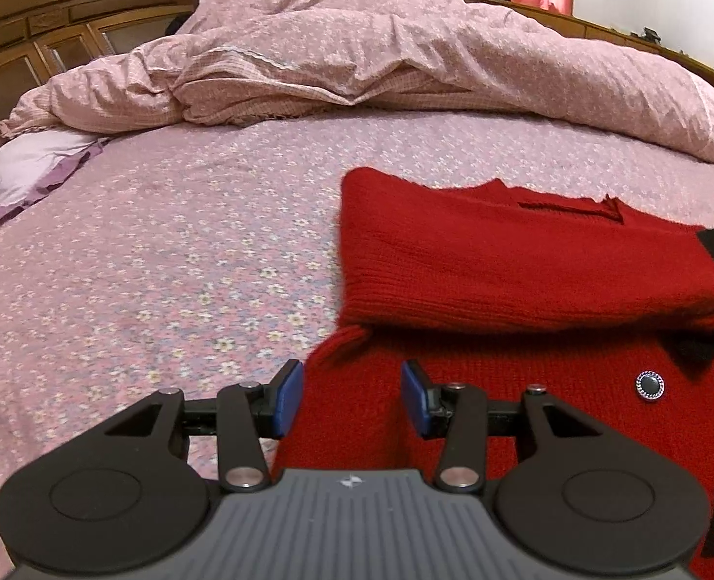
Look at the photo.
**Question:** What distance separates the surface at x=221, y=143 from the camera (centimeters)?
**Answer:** Approximately 49 cm

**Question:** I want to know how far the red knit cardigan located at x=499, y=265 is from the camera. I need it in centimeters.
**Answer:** Approximately 22 cm

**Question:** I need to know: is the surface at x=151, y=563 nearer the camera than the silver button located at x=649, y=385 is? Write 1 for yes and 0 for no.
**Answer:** 1

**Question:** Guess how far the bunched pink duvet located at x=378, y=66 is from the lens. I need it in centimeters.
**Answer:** Approximately 49 cm

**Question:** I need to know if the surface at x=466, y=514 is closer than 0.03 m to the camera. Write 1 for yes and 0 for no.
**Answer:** 0

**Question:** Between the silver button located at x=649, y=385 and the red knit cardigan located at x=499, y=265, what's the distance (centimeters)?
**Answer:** Approximately 13 cm

